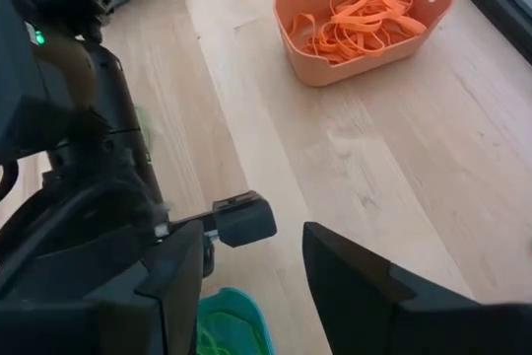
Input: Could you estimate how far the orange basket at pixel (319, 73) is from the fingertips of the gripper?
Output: Around 257 millimeters to the orange basket at pixel (319, 73).
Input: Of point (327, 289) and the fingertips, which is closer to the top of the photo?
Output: The fingertips are nearer the top of the photo than point (327, 289).
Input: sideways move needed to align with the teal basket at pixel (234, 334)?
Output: Close to 4 millimeters to the left.
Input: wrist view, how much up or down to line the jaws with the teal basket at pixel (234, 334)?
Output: Approximately 163 millimeters down.
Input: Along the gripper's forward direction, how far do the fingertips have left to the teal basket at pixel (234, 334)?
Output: Approximately 111 millimeters.
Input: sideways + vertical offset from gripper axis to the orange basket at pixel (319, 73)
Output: To center the orange basket at pixel (319, 73) on the tool axis, the gripper moves 81 millimeters to the right and 42 millimeters up.
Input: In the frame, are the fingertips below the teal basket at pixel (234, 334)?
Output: No.
